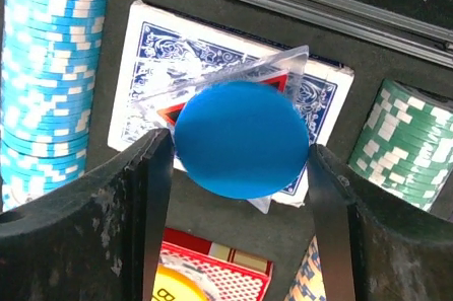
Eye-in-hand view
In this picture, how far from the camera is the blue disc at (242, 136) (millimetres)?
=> 142 millimetres.
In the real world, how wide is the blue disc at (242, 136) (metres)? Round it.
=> 0.05 metres.
